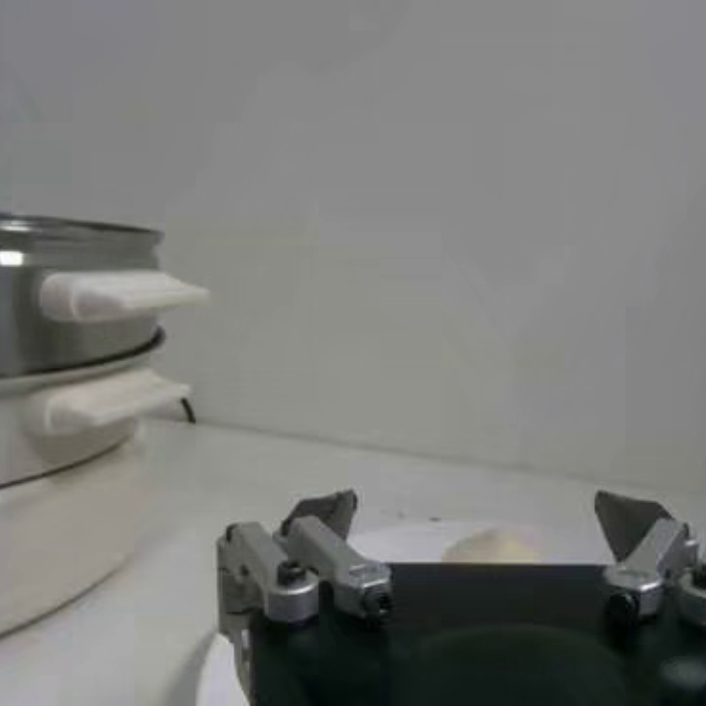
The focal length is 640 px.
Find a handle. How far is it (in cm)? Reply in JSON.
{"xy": [85, 298], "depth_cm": 30.6}
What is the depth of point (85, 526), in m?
0.363
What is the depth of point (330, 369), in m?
0.684
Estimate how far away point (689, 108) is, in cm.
57.8
